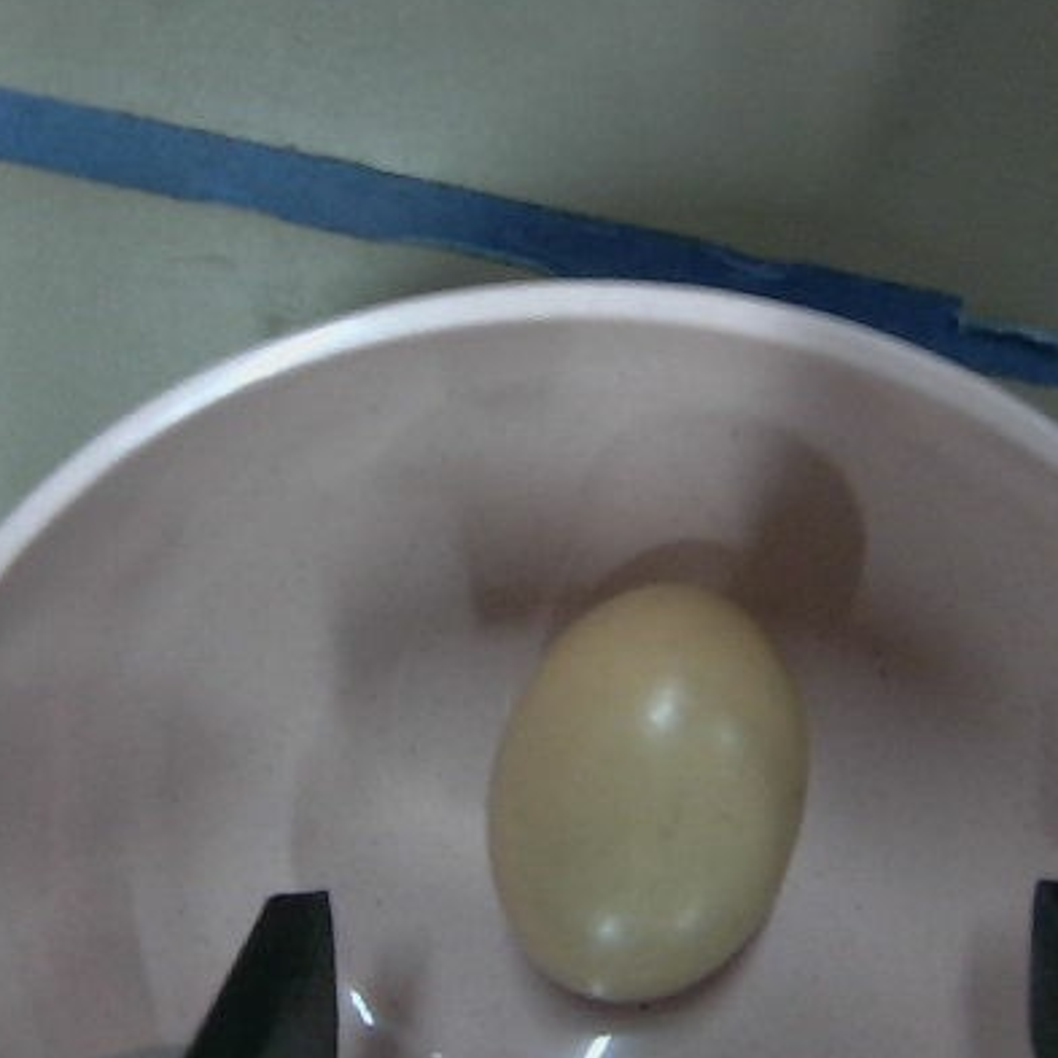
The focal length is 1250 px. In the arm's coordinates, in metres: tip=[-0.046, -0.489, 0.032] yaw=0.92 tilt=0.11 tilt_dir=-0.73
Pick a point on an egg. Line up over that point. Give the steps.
Egg: pixel (652, 768)
Where the gripper would land: (674, 931)
Error right in the image ≈ -0.003 m
Error up in the image ≈ 0.022 m
Image right, in the arm's axes = (cos(yaw), sin(yaw)) = (cos(0.92), sin(0.92)) = (0.606, 0.796)
Image up, in the arm's axes = (-sin(yaw), cos(yaw)) = (-0.796, 0.606)
Move = error right × image right + error up × image up = -0.003 × (0.606, 0.796) + 0.022 × (-0.796, 0.606) = (-0.019, 0.011) m
New position = tip + move = (-0.046, -0.489) + (-0.019, 0.011) = (-0.065, -0.478) m
Length of the move = √((-0.019)² + 0.011²) = 0.022 m
Lined up already (within 0.02 m)? 0.022 ≥ 0.02, so no
